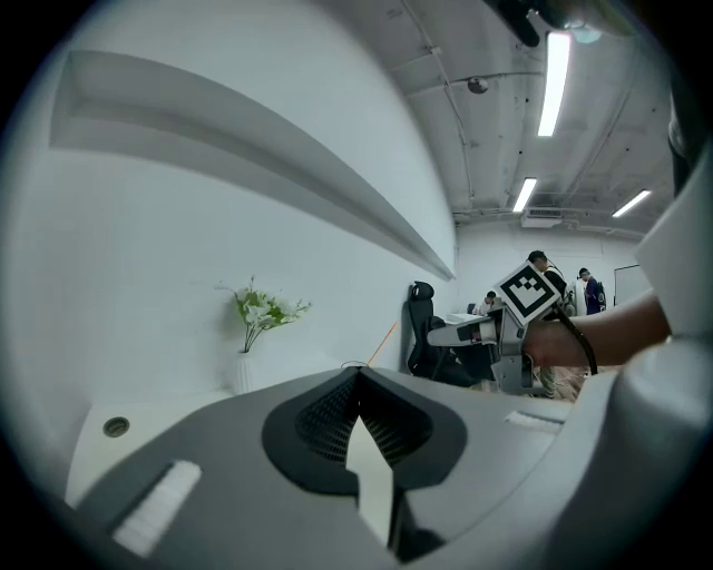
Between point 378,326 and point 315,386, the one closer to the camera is point 315,386.
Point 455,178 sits 2483 millimeters from the camera.
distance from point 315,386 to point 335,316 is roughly 661 millimeters
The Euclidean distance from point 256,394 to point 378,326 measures 1021 millimeters.
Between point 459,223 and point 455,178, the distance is 2063 millimeters.
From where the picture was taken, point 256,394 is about 67 millimeters away.
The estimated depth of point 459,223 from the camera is 4190 millimeters.
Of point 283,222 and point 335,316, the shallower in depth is point 283,222.
